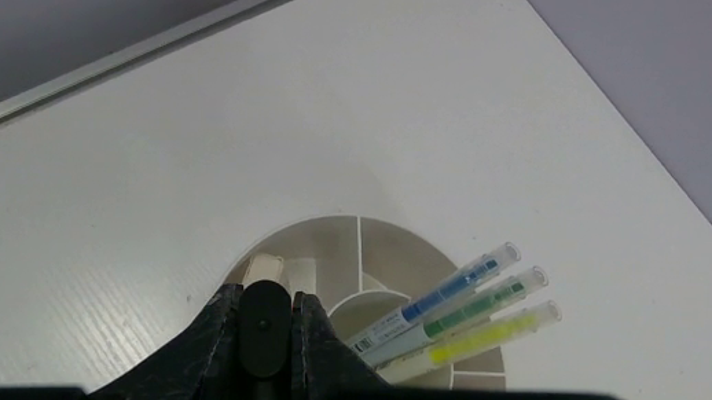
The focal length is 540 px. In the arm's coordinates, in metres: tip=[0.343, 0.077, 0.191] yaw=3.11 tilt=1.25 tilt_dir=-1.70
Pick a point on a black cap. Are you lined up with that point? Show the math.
Black cap: pixel (263, 347)
Where the gripper would land if lowered straight down: (192, 375)
Gap right in the image: about -0.008 m (as if seen from straight overhead; perspective puts the point's pixel right of the landing spot)
Gap up in the image: about -0.016 m (as if seen from straight overhead; perspective puts the point's pixel above the landing spot)
Image right, in the arm's axes = (cos(yaw), sin(yaw)) = (cos(3.11), sin(3.11)) = (-1.000, 0.032)
Image up, in the arm's axes = (-sin(yaw), cos(yaw)) = (-0.032, -1.000)
Move = gap right * image right + gap up * image up = -0.008 * (-1.000, 0.032) + (-0.016) * (-0.032, -1.000) = (0.009, 0.016) m
Target = tip + move = (0.343, 0.077) + (0.009, 0.016) = (0.352, 0.093) m
Length of the move = sqrt(0.009^2 + 0.016^2) = 0.018 m
Lined up (within 0.02 m)? 0.018 < 0.02, so yes
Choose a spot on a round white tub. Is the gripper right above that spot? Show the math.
Round white tub: pixel (402, 231)
Where the gripper would land if lowered straight down: (192, 375)
Gap right in the image: about 0.087 m
Gap up in the image: about 0.063 m
Image right, in the arm's axes = (cos(yaw), sin(yaw)) = (cos(3.11), sin(3.11)) = (-1.000, 0.032)
Image up, in the arm's axes = (-sin(yaw), cos(yaw)) = (-0.032, -1.000)
Move = gap right * image right + gap up * image up = 0.087 * (-1.000, 0.032) + 0.063 * (-0.032, -1.000) = (-0.089, -0.060) m
Target = tip + move = (0.343, 0.077) + (-0.089, -0.060) = (0.254, 0.017) m
Length of the move = sqrt((-0.089)^2 + (-0.060)^2) = 0.107 m
Lined up (within 0.02 m)? 0.107 >= 0.02, so no
